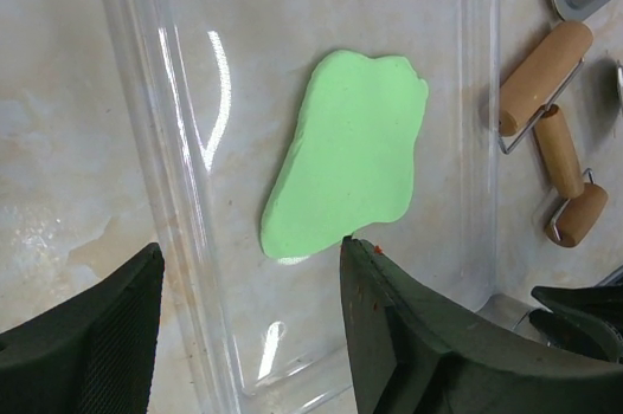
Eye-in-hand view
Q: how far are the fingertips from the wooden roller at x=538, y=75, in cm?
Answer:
about 32.0 cm
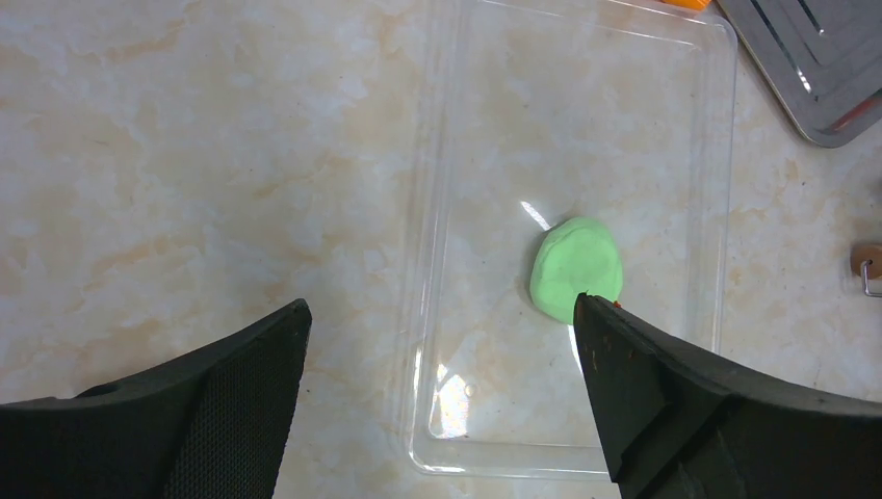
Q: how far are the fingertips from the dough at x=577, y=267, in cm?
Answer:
about 20.7 cm
